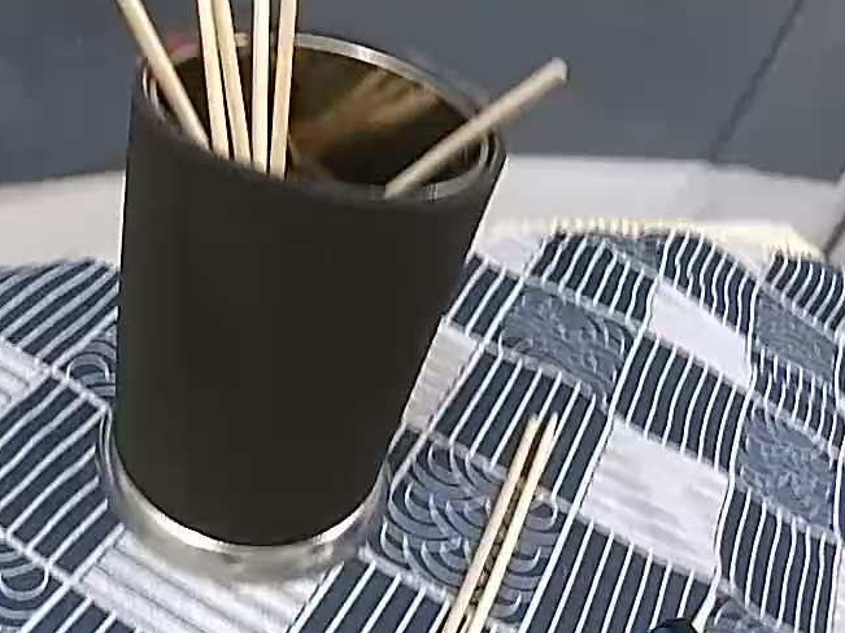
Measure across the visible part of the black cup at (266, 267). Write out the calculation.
True size ≈ 18.8 cm
Edge pixels: (167, 545), (347, 44)
Size in pixels = √((347 − 167)² + (545 − 44)²) = 532 px
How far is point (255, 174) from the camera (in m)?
0.180
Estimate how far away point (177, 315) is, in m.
0.218
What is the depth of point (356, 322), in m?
0.214
